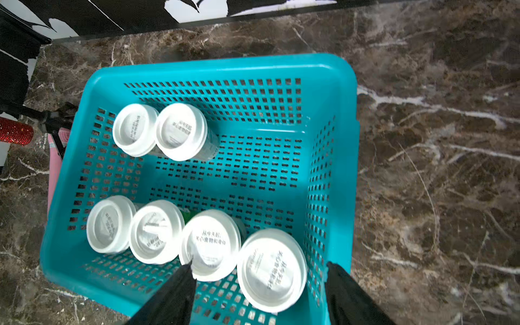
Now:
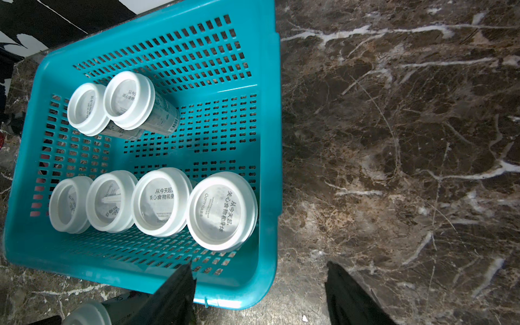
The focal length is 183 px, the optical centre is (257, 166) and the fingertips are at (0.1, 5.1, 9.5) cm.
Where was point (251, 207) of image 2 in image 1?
[303, 273]
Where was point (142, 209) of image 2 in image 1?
[188, 249]
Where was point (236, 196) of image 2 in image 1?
[288, 259]
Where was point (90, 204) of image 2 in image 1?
[132, 231]
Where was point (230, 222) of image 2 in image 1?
[278, 283]
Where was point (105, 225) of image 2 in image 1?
[147, 256]
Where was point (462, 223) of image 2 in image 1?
[491, 312]
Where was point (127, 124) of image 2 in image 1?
[178, 158]
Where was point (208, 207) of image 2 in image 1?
[257, 262]
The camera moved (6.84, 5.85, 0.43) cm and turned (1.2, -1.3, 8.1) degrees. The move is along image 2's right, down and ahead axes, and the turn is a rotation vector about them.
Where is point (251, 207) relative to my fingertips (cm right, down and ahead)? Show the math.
In image 1: (303, 273)
Lens distortion: small
Without the rotation = (303, 273) rotated by (-1.2, 1.3, -8.1) degrees = (323, 271)
Parallax in x = 323 - 251 = 72 px
Pixels from centre = 323 - 257 = 66 px
Depth = (focal length * move right - pixels from centre * move ahead) / parallax = (183 * 6.84 - 66 * 0.43) / 72 = (1251.72 - 28.38) / 72 = 1223.34 / 72 = 17.0 cm
Right of the camera ≈ -0.5 cm
Down from the camera ≈ 3.6 cm
From the fingertips = (right, down, depth) - fingertips = (-0.5, 3.6, 17.0) - (0.1, 5.1, 9.5) = (-0.6, -1.5, 7.5) cm
Between the fingers? no
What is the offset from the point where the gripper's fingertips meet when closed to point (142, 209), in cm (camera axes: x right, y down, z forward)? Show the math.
In image 1: (188, 249)
Lens distortion: small
Without the rotation = (188, 249) rotated by (-1.2, 1.3, -8.1) degrees = (205, 262)
Parallax in x = 205 - 142 = 63 px
Pixels from centre = 205 - 257 = -52 px
Depth = (focal length * move right - pixels from centre * move ahead) / parallax = (183 * 6.84 - (-52) * 0.43) / 63 = (1251.72 - (-22.36)) / 63 = 1274.08 / 63 = 20.2 cm
Right of the camera ≈ -12.7 cm
Down from the camera ≈ 4.4 cm
From the fingertips = (right, down, depth) - fingertips = (-12.7, 4.4, 20.2) - (0.1, 5.1, 9.5) = (-12.8, -0.7, 10.7) cm
Between the fingers? no
